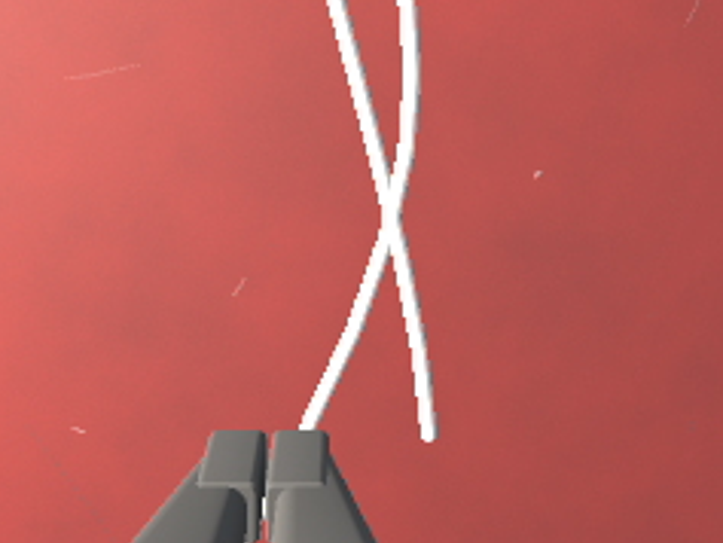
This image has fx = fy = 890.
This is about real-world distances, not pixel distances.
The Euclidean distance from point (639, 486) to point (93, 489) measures 15 centimetres.
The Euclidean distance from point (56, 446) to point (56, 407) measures 1 centimetre.
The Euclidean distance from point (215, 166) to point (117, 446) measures 8 centimetres.
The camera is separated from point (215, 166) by 22 centimetres.
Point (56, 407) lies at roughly 24 centimetres from the camera.
